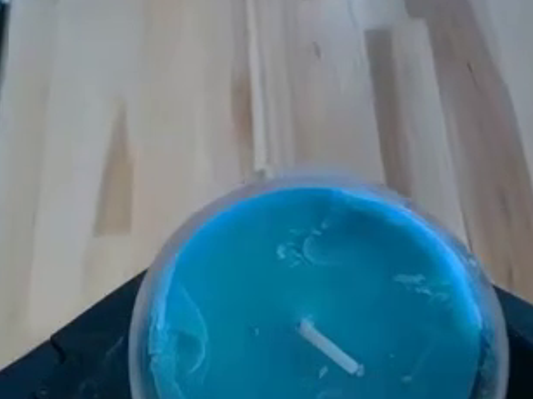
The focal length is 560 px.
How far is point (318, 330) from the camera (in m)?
0.077
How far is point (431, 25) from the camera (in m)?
0.404
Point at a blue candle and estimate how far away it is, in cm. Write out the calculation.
Position in the image: (316, 328)
Opposite edges: (148, 340), (480, 340)
Apparent span = 480 - 148 = 332 px
True span ≈ 4.6 cm
Depth = focal length * true span / apparent span = 560 * 4.6 / 332 = 7.8 cm
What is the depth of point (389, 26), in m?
0.413
